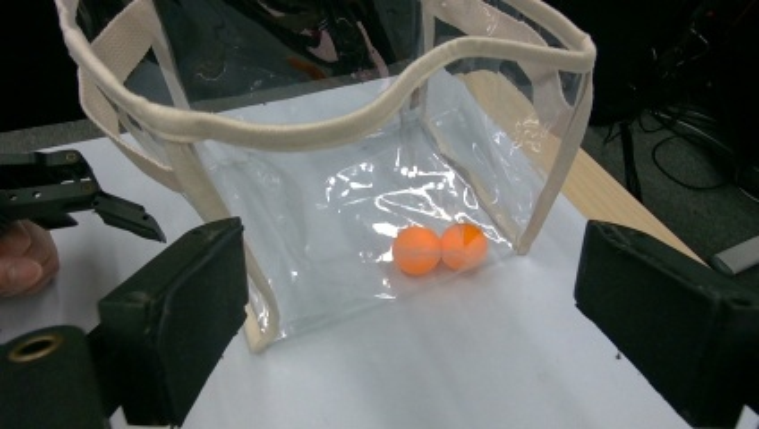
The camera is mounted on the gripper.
Find which of the bag and the orange ball near (417, 242) lies farther from the camera. Reply in plain English. -> The orange ball is deeper.
Find the true width of the orange ball near (417, 242). (Unit: mm) Reply in plain English. -> Roughly 38 millimeters.
